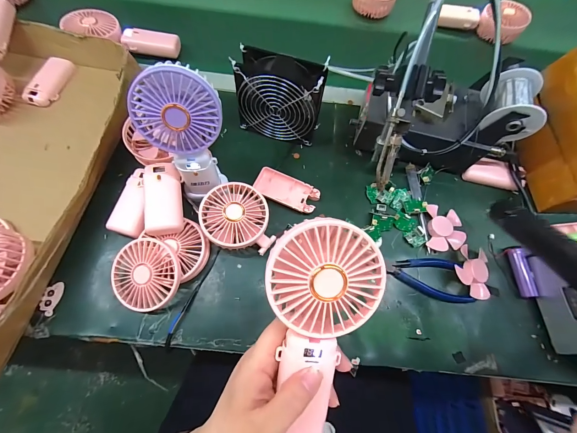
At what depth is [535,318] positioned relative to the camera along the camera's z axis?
0.37 meters

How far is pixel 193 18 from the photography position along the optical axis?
0.62m

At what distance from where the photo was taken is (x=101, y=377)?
0.92 meters

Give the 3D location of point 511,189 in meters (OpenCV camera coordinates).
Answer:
(0.347, -0.042, 0.427)

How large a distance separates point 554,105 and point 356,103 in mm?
280

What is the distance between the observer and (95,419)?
88.1cm

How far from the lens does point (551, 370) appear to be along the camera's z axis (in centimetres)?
34.7

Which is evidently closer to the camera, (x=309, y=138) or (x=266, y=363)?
(x=266, y=363)

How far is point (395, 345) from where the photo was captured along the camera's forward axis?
1.135 feet

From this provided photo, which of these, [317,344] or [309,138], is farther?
[309,138]

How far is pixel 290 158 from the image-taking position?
0.44 meters

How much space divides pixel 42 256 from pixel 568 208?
755 millimetres

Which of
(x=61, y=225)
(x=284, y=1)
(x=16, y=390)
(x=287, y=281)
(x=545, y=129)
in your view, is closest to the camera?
(x=287, y=281)

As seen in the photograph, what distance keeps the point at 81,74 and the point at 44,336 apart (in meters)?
0.42

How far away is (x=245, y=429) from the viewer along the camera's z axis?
19.6 centimetres

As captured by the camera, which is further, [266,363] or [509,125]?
[509,125]

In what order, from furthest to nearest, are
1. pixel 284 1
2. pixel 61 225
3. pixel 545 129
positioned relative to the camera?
pixel 284 1 → pixel 545 129 → pixel 61 225

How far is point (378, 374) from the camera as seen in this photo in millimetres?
485

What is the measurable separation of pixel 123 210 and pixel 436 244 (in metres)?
0.44

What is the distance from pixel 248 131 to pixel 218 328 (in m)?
0.30

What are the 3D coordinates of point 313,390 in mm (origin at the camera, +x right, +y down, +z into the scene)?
(18, 129, 203)

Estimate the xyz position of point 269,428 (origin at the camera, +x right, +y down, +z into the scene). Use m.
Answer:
(-0.014, 0.150, 0.195)

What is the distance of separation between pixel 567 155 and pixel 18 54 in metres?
0.86
